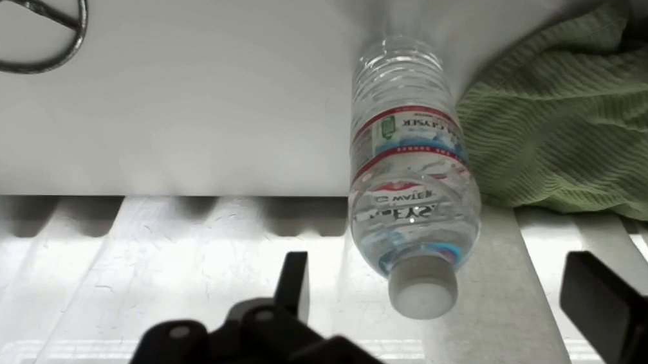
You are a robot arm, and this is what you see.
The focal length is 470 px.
- If the camera pans left, does the green cloth seen at (581, 110) leave the frame later or earlier than whatever is at the centre right now?
= earlier
- Which half of the picture (right or left) would you mask so that the part of the green cloth seen at (581, 110) disappears?
= right
